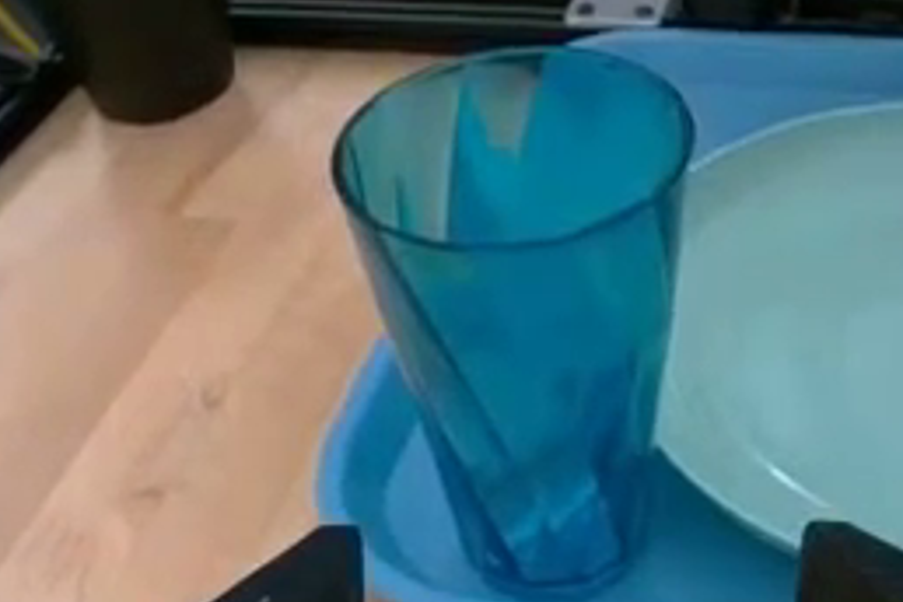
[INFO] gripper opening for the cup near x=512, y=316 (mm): 78
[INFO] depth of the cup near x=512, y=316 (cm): 28
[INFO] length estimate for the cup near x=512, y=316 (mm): 146
